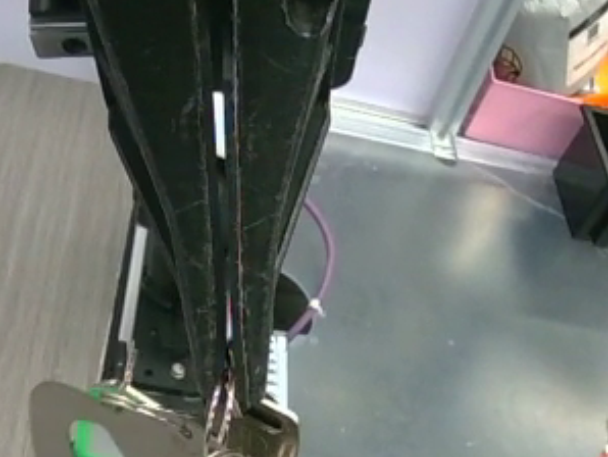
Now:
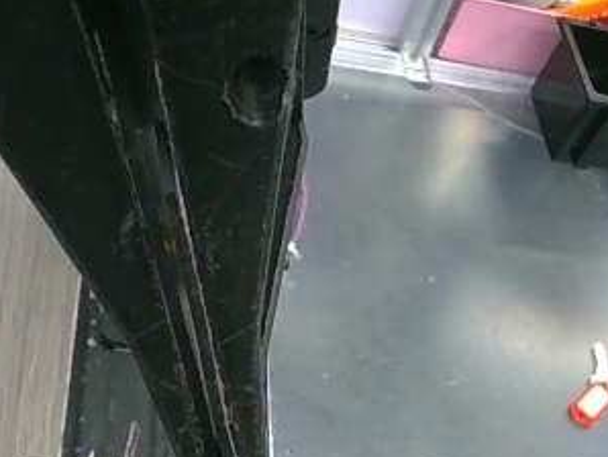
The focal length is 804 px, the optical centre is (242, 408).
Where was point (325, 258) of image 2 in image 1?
[348, 317]
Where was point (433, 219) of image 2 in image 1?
[455, 286]
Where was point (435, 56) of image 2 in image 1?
[462, 135]
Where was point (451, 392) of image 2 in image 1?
[467, 453]
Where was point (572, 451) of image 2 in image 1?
out of view
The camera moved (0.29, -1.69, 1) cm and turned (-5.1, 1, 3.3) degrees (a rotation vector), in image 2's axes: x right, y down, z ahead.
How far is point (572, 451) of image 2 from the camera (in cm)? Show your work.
Same point in image 1: out of view, so can't triangulate
Estimated depth ≈ 58.7 cm
